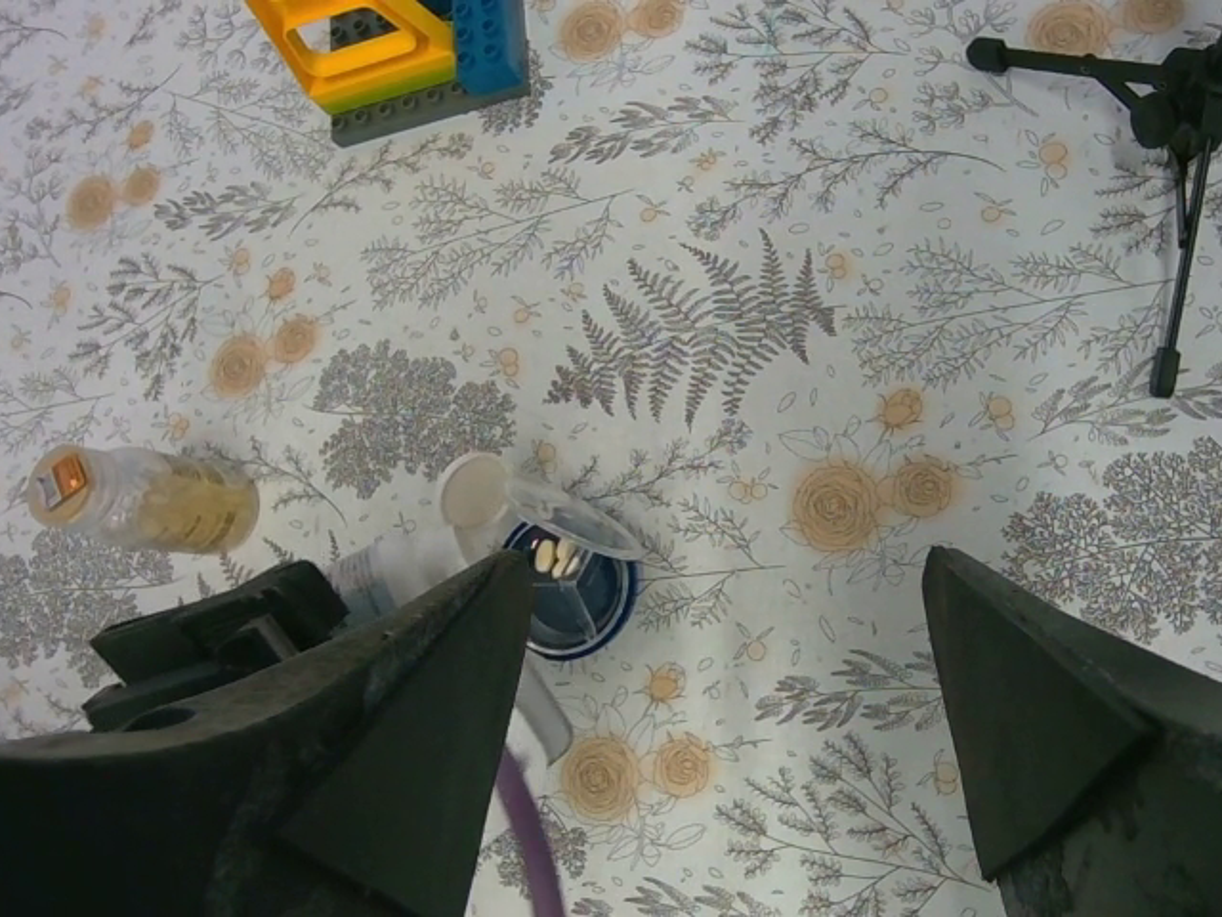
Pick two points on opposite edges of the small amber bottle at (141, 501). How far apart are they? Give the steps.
True size ≈ 4.8 cm
Edge pixels: (133, 546), (150, 452)
Size in pixels = sqrt((150 - 133)^2 + (546 - 452)^2) = 96 px
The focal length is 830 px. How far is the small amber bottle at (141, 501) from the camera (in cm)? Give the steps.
Distance from the camera = focal length * true size / size in pixels = 830 * 4.8 / 96 = 41.5 cm
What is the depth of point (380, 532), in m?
0.448
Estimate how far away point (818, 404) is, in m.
0.406
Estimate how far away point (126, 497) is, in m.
0.394
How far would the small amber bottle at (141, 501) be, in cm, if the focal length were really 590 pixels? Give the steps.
Distance from the camera = focal length * true size / size in pixels = 590 * 4.8 / 96 = 29.5 cm
